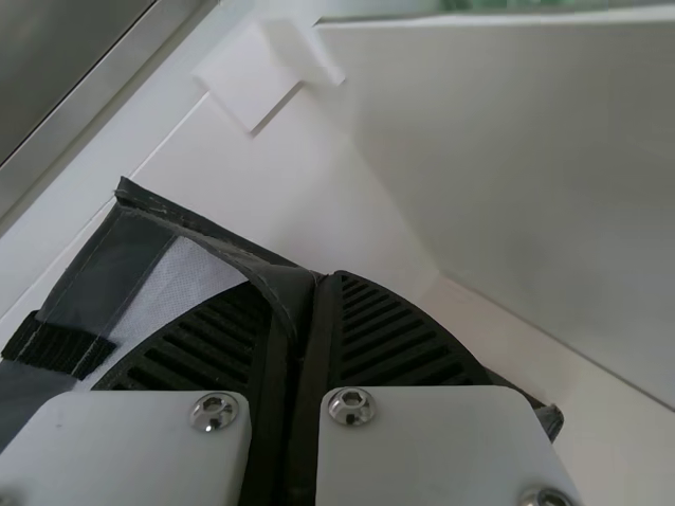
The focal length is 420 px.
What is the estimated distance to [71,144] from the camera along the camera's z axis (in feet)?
1.300

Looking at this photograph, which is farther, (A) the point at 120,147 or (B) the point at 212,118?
(A) the point at 120,147

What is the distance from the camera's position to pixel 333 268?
0.489 metres

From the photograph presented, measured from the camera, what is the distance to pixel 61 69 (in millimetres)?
373

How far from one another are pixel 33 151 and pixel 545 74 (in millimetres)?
426

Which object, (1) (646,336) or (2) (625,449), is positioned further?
(2) (625,449)

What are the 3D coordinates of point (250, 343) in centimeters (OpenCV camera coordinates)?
(-1.8, 1.9, 8.8)

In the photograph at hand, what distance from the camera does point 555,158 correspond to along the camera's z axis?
0.710 ft

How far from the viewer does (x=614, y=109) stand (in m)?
0.166

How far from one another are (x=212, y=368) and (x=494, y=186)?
0.259 meters

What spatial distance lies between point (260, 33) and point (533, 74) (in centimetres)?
22.7

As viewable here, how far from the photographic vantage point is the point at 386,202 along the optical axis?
0.490 m

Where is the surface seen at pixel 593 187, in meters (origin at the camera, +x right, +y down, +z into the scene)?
(0.134, -0.034, 0.215)

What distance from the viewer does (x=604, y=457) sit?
0.393 meters

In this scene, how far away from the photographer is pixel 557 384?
45.0 centimetres

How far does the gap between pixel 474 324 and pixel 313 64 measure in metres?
0.383

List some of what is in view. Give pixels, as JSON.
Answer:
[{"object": "bag", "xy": [89, 258]}]

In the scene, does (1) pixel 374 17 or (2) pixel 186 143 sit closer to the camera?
(1) pixel 374 17
